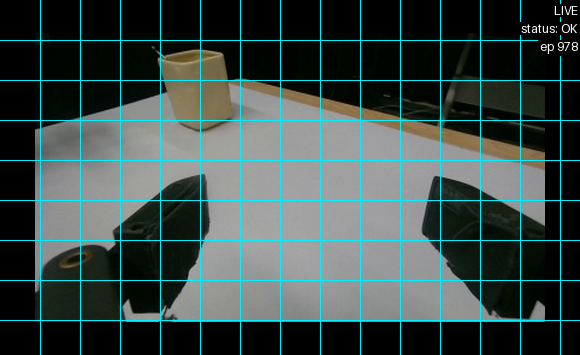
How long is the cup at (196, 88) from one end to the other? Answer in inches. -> 5.4 inches
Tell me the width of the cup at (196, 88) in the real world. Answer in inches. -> 3.8 inches
